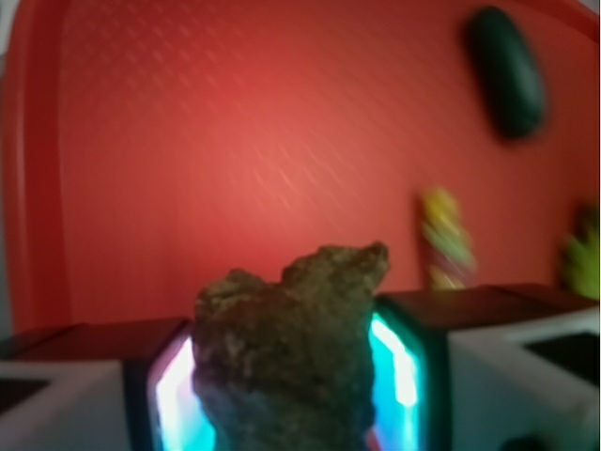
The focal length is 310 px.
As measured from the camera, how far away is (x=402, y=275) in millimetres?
155

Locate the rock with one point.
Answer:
(286, 348)

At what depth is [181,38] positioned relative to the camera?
13.1 cm

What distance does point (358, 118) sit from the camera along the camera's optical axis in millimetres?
147

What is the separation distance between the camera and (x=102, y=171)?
0.428ft

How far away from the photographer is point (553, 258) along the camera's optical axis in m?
0.170

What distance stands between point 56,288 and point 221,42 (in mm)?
129

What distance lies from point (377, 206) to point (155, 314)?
0.115 metres

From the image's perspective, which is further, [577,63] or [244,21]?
[577,63]

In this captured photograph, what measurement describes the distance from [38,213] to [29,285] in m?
0.030

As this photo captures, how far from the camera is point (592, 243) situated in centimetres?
15.1

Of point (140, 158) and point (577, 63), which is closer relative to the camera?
point (140, 158)

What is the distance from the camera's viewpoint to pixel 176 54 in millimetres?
131

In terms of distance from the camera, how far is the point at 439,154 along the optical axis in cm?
15.5

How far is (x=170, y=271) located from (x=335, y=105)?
4.24 inches

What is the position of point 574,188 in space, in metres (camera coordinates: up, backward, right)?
(0.025, -0.170, 0.174)

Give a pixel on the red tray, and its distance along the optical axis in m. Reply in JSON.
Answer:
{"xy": [235, 151], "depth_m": 0.139}

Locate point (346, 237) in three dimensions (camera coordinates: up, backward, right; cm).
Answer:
(-0.3, -15.0, 3.0)
